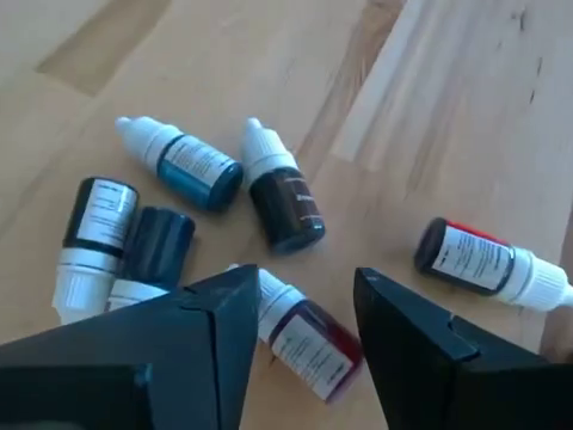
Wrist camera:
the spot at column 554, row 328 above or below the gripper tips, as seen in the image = below
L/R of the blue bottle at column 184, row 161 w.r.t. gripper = left
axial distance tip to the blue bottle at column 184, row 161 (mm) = 28
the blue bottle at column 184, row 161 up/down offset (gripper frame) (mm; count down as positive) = -28
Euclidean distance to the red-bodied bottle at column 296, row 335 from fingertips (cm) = 1.5
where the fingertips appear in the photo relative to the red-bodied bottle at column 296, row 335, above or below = above
